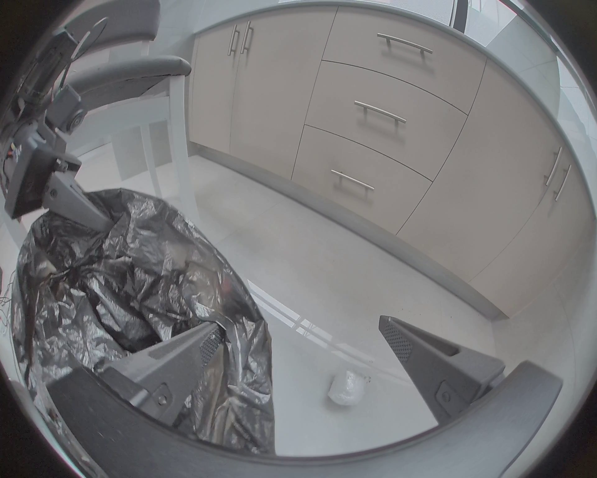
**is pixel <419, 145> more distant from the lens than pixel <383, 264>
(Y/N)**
N

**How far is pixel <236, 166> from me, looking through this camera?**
By my estimate, pixel <236, 166> is 800 millimetres from the camera.

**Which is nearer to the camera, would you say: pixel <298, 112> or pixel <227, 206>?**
Weighing pixel <298, 112> against pixel <227, 206> for camera distance, the nearer is pixel <298, 112>.

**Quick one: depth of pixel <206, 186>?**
The estimated depth of pixel <206, 186> from the camera is 673 millimetres.

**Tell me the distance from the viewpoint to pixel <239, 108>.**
The distance from the camera to pixel <239, 108> comes out to 543 millimetres.

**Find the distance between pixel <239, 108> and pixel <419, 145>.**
The direct distance between pixel <239, 108> and pixel <419, 145> works out to 688 millimetres.

